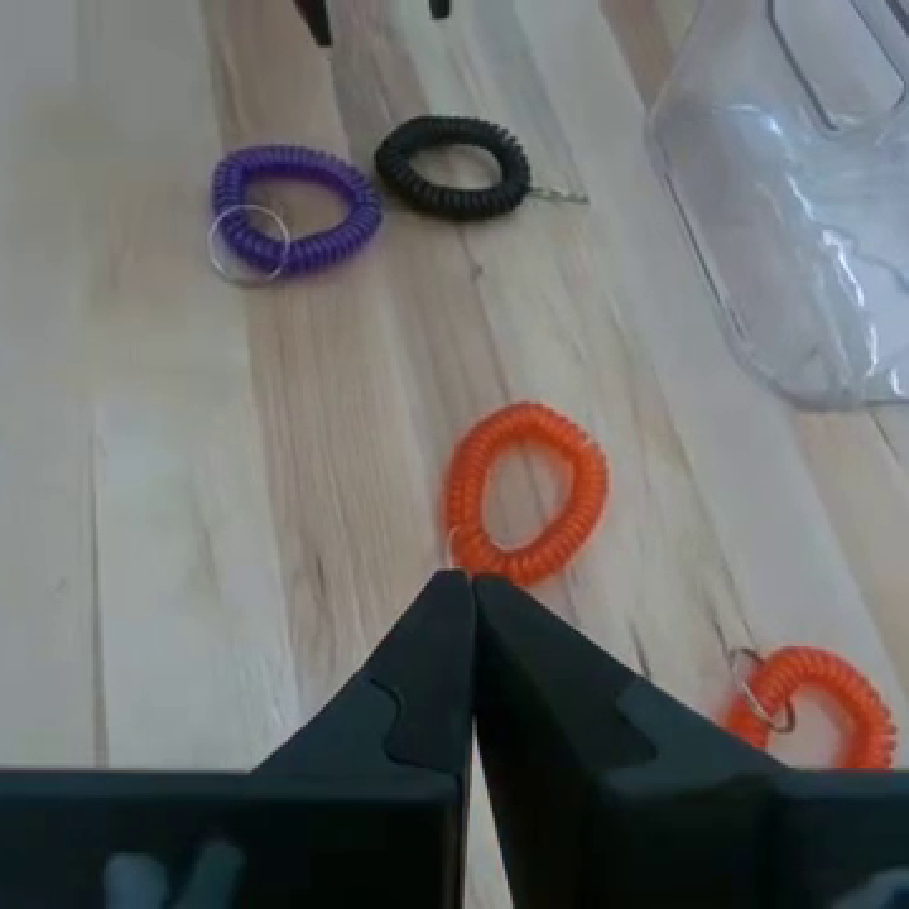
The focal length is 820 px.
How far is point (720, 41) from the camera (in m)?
0.282
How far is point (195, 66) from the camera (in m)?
0.281
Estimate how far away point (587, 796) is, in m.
0.061
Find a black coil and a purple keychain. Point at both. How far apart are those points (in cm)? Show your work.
Black coil: at (425, 135), depth ≈ 28.7 cm
Purple keychain: at (268, 162), depth ≈ 26.2 cm
Difference across the image ≈ 5.4 cm
Depth difference = 28.7 − 26.2 = 2.5 cm
Distance = √(difference across the image² + depth difference²) = √(5.4² + 2.5²) = 6.0 cm
